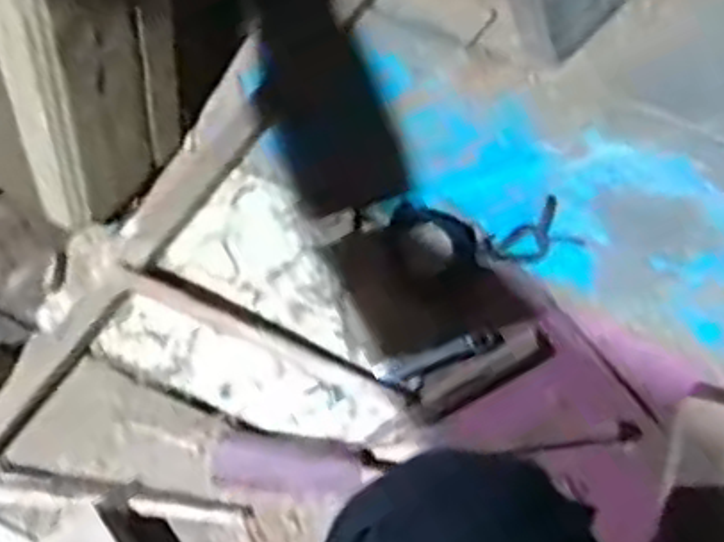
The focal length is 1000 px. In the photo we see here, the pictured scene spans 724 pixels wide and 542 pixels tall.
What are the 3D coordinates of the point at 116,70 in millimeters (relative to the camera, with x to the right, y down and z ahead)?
(-160, -133, 673)

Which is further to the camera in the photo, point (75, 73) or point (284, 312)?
point (284, 312)

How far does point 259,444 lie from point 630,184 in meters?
0.332

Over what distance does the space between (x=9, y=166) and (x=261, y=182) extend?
17.9 centimetres

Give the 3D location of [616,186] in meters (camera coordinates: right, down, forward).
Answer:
(0.192, -0.064, 0.740)

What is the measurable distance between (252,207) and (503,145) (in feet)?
0.658

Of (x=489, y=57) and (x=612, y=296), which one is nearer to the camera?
(x=612, y=296)

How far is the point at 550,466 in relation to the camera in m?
0.698

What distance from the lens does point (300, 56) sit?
33.08 inches

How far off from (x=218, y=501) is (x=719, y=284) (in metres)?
0.396

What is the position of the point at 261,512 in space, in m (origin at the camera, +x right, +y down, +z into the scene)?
(-0.071, 0.173, 0.737)

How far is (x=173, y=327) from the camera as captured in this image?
2.520ft

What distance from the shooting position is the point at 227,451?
717 mm

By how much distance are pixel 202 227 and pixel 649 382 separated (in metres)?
0.363

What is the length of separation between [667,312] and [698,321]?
0.023 meters

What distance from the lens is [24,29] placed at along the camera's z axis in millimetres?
600

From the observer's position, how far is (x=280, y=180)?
30.94 inches

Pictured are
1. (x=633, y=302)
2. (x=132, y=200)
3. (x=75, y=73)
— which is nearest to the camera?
(x=75, y=73)

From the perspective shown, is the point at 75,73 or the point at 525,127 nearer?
the point at 75,73

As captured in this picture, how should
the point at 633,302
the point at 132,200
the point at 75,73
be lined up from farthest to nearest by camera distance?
the point at 132,200
the point at 633,302
the point at 75,73

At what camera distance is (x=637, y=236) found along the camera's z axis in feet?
2.402

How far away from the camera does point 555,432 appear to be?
0.700 meters

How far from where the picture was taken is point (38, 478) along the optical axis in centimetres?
74.5
